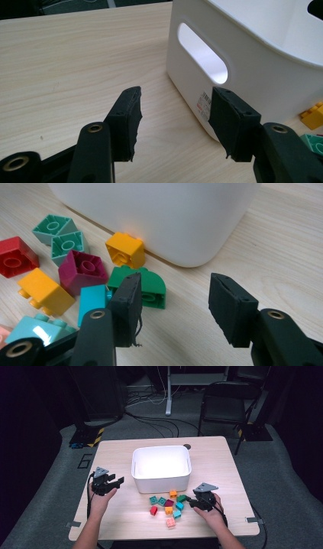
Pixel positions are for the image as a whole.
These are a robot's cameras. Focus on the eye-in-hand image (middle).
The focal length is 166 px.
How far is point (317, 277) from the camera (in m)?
0.172
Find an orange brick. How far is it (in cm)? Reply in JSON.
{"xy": [126, 249], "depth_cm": 15.4}
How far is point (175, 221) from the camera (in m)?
0.122
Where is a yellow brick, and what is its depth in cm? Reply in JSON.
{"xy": [46, 291], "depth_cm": 13.0}
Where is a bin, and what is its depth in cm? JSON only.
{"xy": [159, 213], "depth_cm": 12.4}
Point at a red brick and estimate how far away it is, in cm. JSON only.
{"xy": [15, 258], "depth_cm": 16.2}
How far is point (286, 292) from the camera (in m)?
0.163
